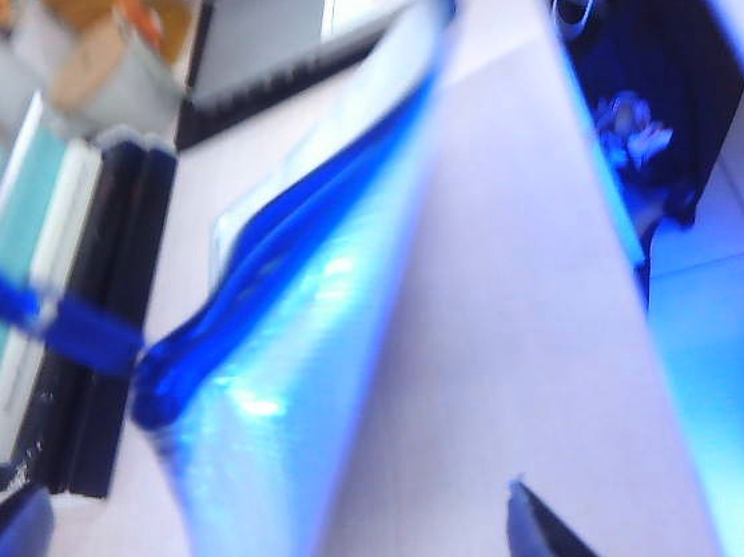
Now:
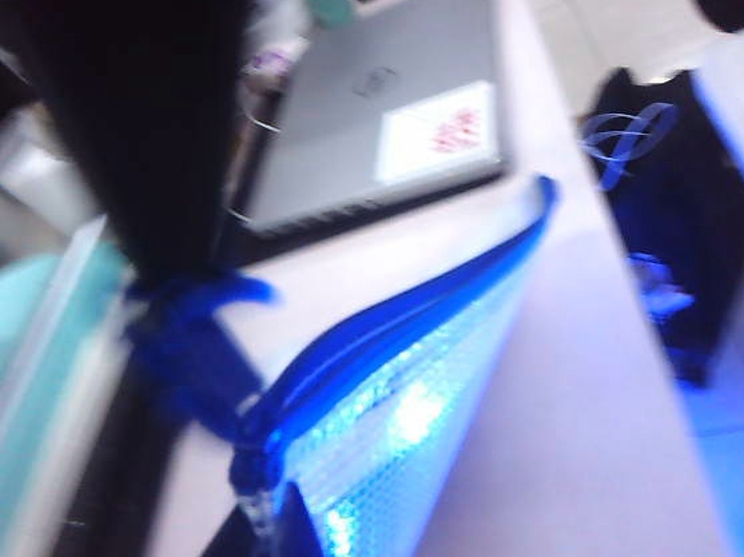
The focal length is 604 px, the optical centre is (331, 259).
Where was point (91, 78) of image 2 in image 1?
moved
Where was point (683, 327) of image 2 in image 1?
[667, 167]
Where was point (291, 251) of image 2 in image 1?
[242, 123]
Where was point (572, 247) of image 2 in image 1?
[514, 79]
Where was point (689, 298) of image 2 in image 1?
[675, 139]
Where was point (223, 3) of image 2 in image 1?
moved
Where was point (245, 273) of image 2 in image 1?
[198, 151]
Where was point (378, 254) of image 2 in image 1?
[325, 114]
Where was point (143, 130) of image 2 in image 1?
moved
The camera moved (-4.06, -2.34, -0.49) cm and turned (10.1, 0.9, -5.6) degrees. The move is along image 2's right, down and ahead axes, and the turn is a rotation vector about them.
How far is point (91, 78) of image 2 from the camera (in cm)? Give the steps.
Same point in image 1: it moved, so can't triangulate
Estimated depth: about 8.2 cm
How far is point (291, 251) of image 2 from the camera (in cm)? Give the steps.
Same point in image 1: (242, 123)
Lens distortion: small
Corrected for the turn = (242, 123) rotated by (-10.1, -0.9, 5.6) degrees = (243, 223)
Shift in x = 243 - 291 = -48 px
Pixels from centre = 243 - 331 = -88 px
Depth = (focal length * move right - pixels from centre * move ahead) / shift = (604 * (-4.06) - (-88) * (-0.49)) / (-48) = (-2452.24 - 43.12) / (-48) = -2495.36 / (-48) = 52.0 cm
